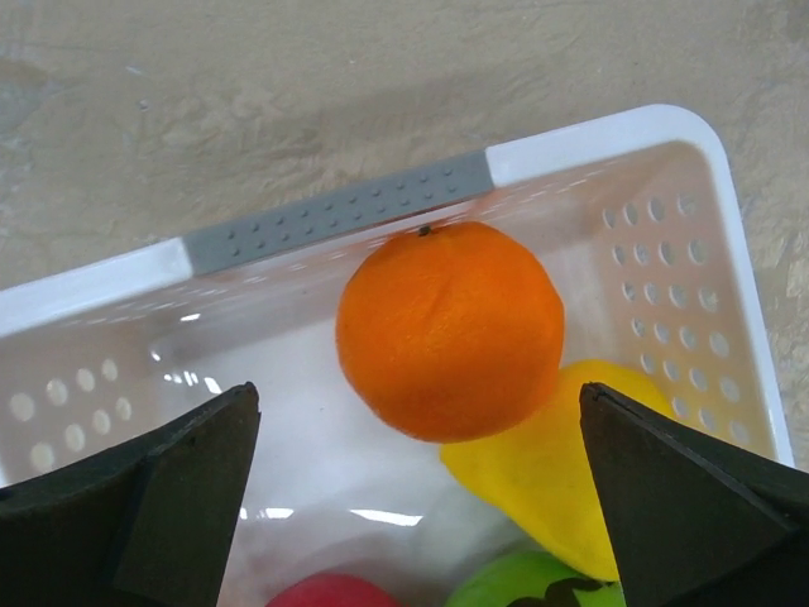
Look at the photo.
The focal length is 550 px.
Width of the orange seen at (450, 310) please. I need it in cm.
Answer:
I'd estimate 7.1 centimetres.
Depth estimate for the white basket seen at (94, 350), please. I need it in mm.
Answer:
It's about 184 millimetres away.
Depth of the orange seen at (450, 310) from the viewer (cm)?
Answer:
About 15.6 centimetres from the camera.
